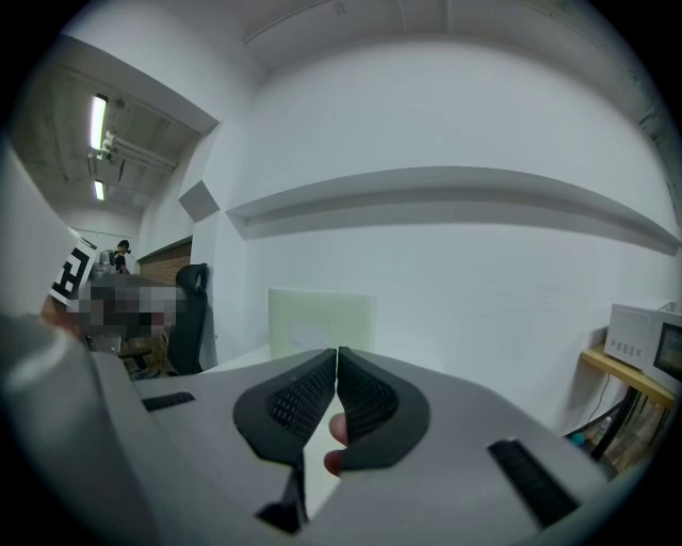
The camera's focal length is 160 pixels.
Taking depth into account, the spot at [402, 349] and the spot at [379, 181] are 27.0 inches apart.
The distance separating the spot at [461, 178] and the spot at [449, 239] is roughly 9.7 inches.
The spot at [341, 178] and the spot at [382, 341] sit about 26.7 inches from each other.
